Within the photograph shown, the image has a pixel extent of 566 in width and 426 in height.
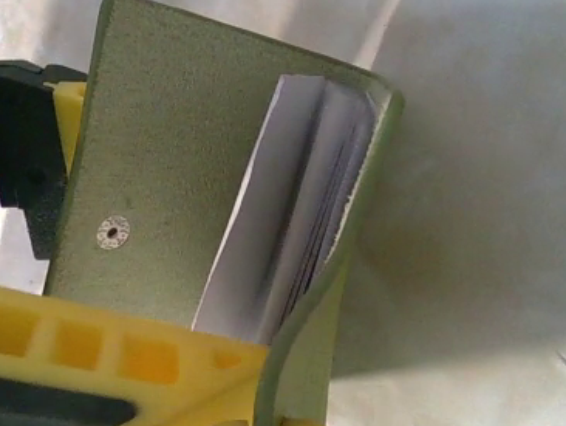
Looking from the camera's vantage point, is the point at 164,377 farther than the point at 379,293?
No

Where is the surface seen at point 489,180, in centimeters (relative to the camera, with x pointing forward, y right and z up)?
(14.8, 4.9, 0.8)

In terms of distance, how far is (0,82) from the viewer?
0.563 feet

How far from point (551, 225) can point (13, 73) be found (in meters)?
0.150

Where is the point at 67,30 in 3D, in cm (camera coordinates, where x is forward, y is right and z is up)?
(33.2, -11.9, 10.1)

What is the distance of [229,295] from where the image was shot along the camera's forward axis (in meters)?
0.138

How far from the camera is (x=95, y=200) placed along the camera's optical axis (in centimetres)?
15.0

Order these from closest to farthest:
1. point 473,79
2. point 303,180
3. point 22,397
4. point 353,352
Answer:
point 22,397, point 303,180, point 473,79, point 353,352

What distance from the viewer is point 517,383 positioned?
14.0 cm

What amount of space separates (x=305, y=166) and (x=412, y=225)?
47mm

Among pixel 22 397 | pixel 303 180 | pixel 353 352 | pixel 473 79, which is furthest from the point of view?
pixel 353 352

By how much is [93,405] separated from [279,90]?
0.242 ft

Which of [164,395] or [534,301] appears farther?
[534,301]

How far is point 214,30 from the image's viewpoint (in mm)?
136

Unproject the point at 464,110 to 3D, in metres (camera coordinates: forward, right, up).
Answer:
(0.154, 0.045, 0.025)

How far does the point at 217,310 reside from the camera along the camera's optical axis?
5.50 inches

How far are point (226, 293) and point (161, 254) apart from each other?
0.023 m

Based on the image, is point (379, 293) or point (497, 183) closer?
point (497, 183)

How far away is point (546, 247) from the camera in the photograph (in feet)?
0.450

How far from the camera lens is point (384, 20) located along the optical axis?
0.173 metres

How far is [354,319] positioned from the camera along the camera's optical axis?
175mm

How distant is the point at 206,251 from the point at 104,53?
52 millimetres
